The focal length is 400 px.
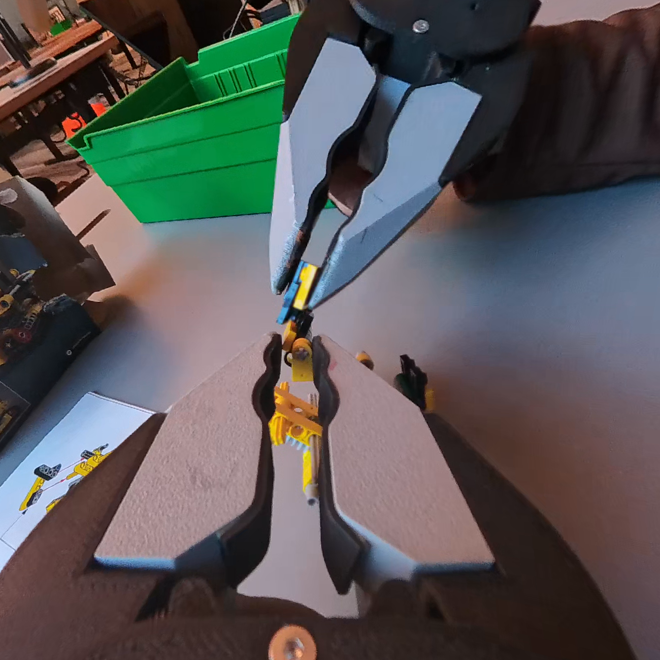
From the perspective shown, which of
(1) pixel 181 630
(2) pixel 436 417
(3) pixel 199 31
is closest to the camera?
(1) pixel 181 630

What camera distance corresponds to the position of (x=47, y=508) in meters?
0.206

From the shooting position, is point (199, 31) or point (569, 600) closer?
point (569, 600)

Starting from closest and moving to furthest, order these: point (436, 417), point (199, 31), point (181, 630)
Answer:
point (181, 630) < point (436, 417) < point (199, 31)

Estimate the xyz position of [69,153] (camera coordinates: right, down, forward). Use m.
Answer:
(-2.406, -1.593, 3.654)

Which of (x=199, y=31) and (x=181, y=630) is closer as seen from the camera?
(x=181, y=630)

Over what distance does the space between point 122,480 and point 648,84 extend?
307 mm

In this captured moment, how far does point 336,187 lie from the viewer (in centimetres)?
22.5

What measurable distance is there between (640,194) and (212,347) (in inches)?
11.05

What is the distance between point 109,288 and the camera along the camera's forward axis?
1.249ft

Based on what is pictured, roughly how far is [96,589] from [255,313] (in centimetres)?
24.0

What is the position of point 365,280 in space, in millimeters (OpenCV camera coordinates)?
(22, -32, 279)

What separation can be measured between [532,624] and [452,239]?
25.5cm

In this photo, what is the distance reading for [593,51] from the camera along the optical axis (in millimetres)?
241

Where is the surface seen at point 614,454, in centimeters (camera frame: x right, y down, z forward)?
(11.0, 5.0, 16.0)

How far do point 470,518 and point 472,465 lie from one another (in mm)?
14

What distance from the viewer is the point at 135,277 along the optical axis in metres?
0.383

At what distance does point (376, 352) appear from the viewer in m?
0.230

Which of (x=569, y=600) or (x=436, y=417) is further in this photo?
(x=436, y=417)

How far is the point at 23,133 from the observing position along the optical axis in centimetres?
164.9

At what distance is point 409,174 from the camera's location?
0.507 ft

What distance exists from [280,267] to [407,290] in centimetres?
13.1

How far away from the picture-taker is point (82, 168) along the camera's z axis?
303.1 centimetres
